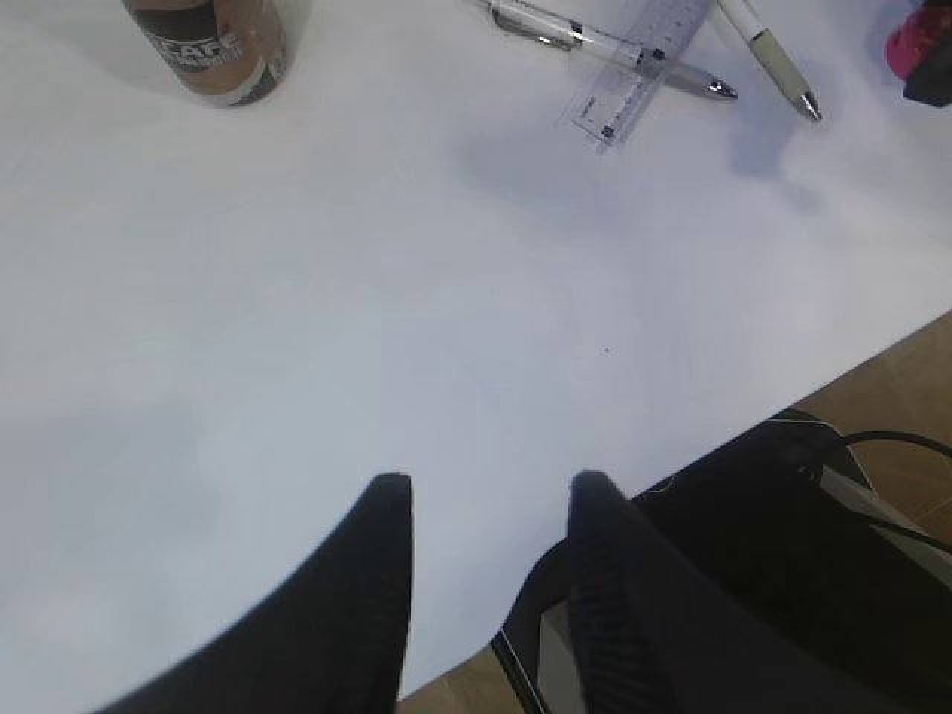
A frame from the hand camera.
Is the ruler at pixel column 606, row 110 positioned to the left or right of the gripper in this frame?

Right.

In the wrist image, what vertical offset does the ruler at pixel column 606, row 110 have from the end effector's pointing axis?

4.3 cm up.

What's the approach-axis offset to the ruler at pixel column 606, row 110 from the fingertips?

~30.1 cm.

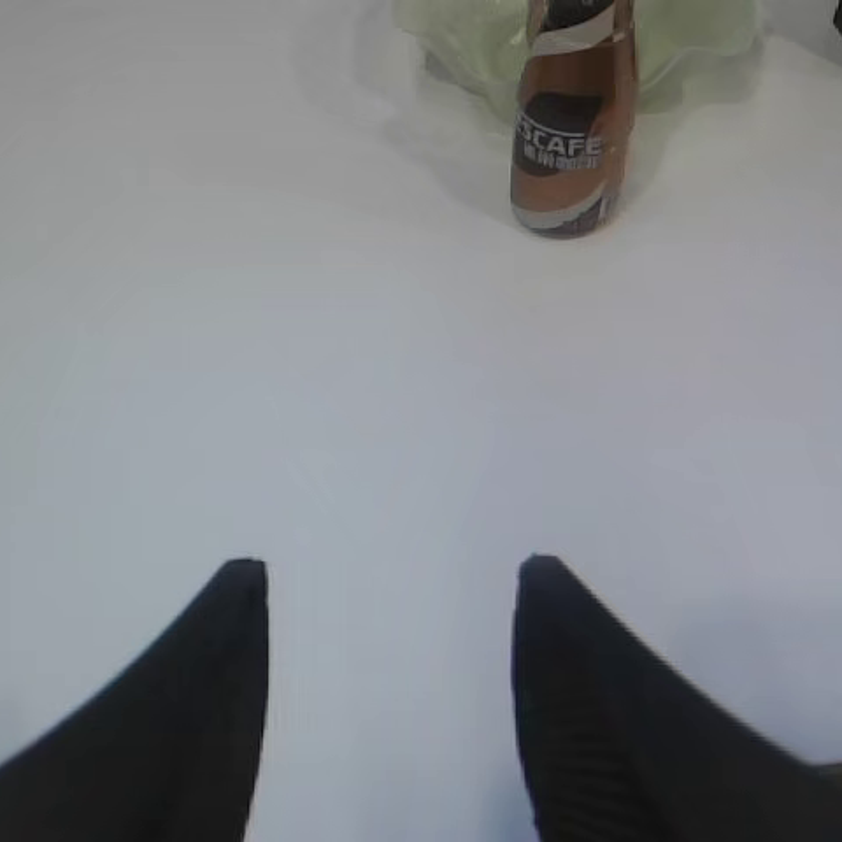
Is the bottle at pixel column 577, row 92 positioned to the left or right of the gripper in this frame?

Right.

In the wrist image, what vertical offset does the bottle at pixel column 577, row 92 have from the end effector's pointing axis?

5.8 cm up.

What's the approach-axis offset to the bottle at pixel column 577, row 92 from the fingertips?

~32.0 cm.

